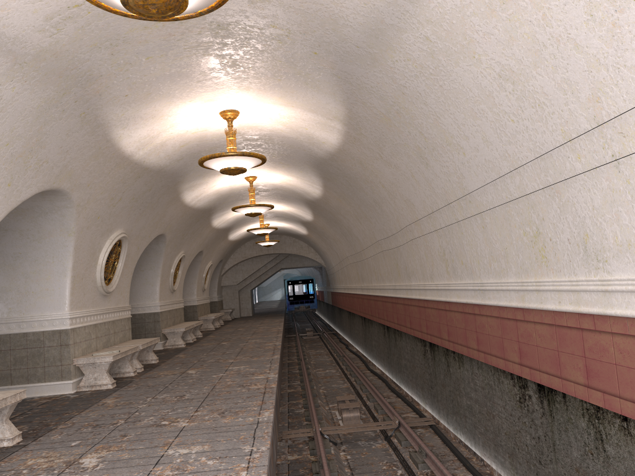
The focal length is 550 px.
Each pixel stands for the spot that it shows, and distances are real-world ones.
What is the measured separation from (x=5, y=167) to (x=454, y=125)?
465 cm

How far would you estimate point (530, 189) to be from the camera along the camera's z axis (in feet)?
15.0

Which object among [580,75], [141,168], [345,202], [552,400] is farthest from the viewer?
[345,202]

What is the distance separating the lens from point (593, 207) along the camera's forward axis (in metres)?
3.78

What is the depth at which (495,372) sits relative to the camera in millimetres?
6293

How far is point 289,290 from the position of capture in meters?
39.2

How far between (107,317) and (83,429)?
464 cm

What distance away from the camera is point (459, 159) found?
5.70 metres

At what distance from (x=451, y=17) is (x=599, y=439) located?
3.39 m

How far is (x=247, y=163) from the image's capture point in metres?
8.00

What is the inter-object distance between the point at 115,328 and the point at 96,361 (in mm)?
2254

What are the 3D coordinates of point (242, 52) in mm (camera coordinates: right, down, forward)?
(-840, -2080, 6179)

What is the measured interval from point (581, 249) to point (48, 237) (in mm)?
7308

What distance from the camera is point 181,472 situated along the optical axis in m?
4.19

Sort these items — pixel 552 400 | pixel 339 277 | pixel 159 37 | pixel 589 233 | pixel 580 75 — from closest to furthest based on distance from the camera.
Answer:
1. pixel 580 75
2. pixel 589 233
3. pixel 552 400
4. pixel 159 37
5. pixel 339 277

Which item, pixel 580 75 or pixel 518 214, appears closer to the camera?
pixel 580 75

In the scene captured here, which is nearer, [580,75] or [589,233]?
[580,75]

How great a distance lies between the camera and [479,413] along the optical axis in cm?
698

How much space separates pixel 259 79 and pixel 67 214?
350cm

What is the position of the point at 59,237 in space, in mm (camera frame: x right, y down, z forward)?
(-3879, -14, 8259)

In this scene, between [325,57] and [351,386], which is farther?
[351,386]

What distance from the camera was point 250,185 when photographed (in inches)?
511

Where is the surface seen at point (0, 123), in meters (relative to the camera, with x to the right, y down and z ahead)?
(-3.05, -1.10, 5.29)
